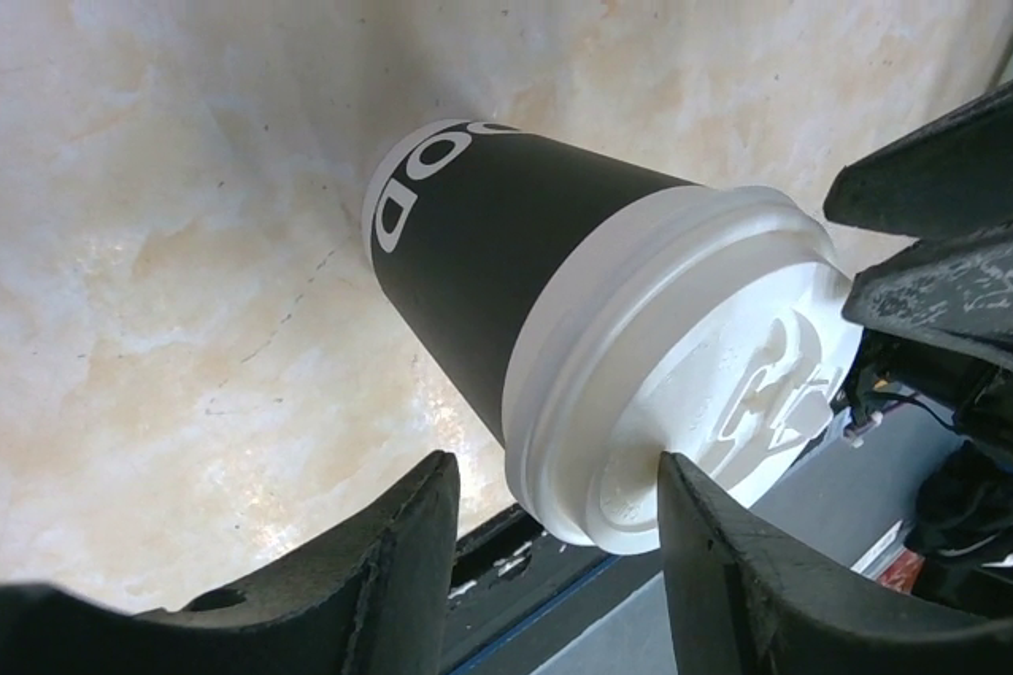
Give your best guess for how wide the white lid is. Round it. Answer: Approximately 8 cm.
distance from camera to the white lid? Round it. Answer: Depth: 12 cm.
